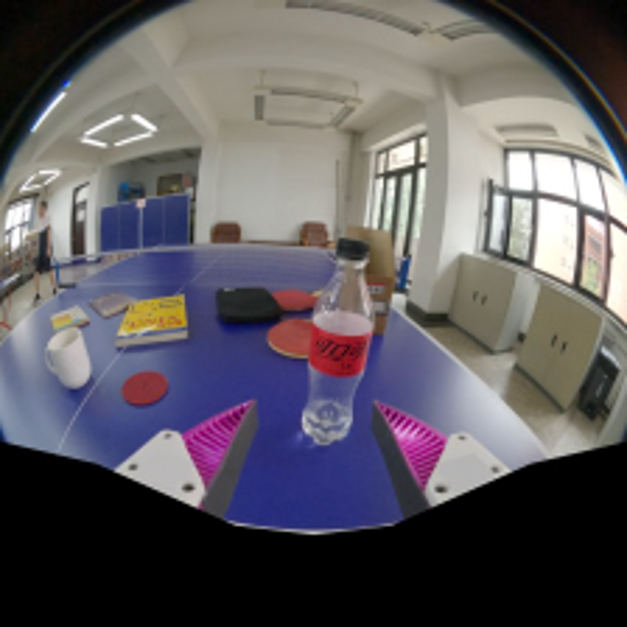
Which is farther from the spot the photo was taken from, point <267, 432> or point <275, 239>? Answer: Point <275, 239>.
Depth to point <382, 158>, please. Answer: 4.84 m.
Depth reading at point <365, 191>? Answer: 5.52 m.
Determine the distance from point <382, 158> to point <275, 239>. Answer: 3.40 m.
